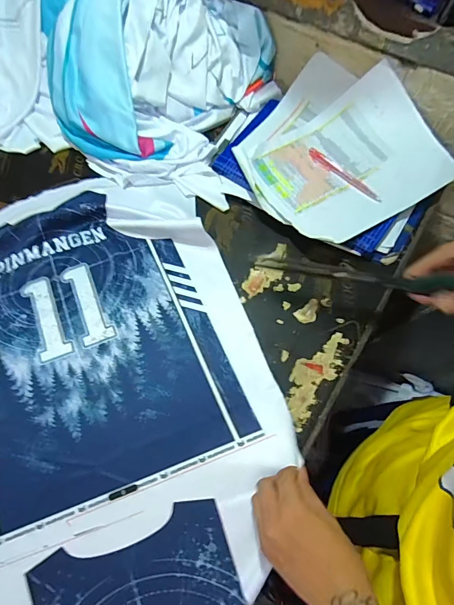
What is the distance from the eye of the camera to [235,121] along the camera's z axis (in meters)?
0.707

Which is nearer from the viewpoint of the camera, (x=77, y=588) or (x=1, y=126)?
(x=77, y=588)

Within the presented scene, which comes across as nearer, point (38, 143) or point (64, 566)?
point (64, 566)

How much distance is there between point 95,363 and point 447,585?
0.430 m

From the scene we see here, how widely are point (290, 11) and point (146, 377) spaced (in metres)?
0.593

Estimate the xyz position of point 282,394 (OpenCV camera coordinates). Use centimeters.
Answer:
(6.7, 12.9, 50.3)

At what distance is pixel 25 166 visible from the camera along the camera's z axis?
0.626 metres

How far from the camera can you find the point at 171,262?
0.576m

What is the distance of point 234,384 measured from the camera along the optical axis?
19.78 inches

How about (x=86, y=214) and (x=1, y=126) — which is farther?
(x=1, y=126)

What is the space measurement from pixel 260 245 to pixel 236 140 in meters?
0.191

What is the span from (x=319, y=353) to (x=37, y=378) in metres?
0.398

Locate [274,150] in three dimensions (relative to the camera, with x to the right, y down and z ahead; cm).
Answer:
(6.4, -23.7, 64.9)

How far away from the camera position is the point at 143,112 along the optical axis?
0.646 meters

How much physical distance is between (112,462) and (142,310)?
0.217 m

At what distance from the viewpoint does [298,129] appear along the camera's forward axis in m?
0.685

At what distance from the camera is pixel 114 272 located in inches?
21.93

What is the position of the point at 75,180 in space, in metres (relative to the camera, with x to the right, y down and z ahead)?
(-0.266, -0.202, 0.620)

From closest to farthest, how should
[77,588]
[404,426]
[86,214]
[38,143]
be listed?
[77,588], [404,426], [86,214], [38,143]

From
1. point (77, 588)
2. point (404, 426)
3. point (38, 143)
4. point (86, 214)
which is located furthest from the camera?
point (38, 143)

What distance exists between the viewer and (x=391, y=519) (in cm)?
39.5

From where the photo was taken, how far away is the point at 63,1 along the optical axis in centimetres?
62.8

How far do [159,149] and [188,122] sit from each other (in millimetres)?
90
